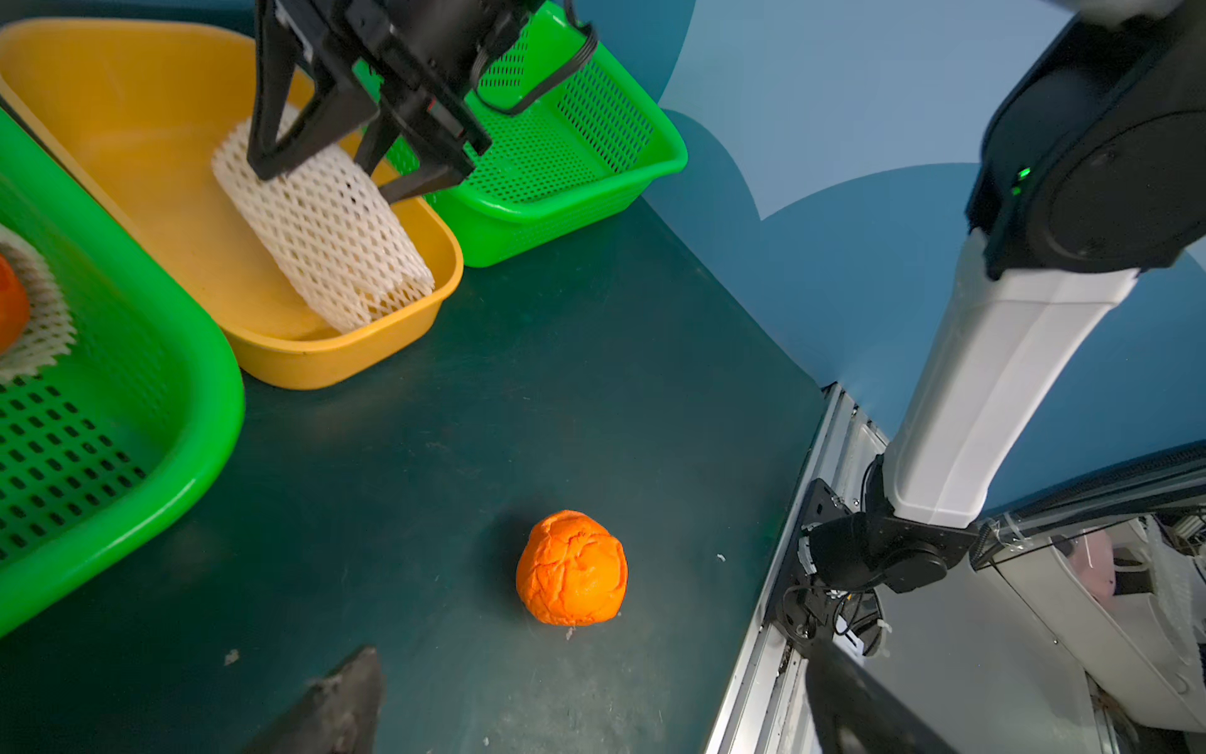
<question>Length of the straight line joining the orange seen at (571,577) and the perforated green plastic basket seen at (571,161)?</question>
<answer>roughly 0.472 meters</answer>
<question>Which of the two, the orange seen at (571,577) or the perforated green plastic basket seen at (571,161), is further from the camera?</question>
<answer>That's the perforated green plastic basket.</answer>
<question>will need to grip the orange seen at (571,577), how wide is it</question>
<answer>About 0.067 meters.</answer>
